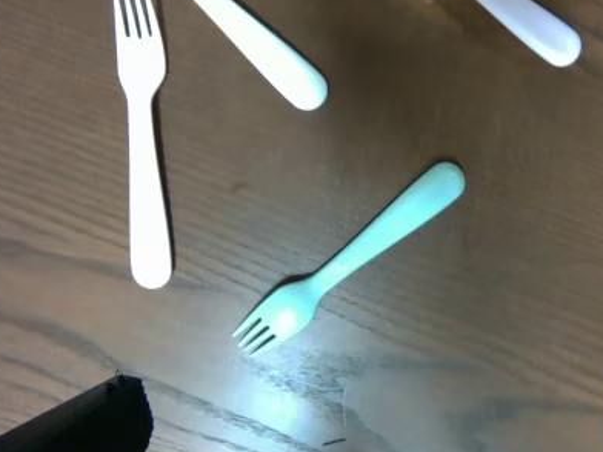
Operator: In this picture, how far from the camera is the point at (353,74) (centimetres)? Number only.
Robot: 27.9
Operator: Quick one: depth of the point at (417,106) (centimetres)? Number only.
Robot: 27.5
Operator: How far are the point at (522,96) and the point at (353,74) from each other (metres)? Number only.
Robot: 0.096
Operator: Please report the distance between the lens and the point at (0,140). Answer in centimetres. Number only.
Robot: 30.5
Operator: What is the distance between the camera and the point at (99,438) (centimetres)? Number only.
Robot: 8.9
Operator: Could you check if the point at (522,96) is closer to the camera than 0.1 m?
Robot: Nope.
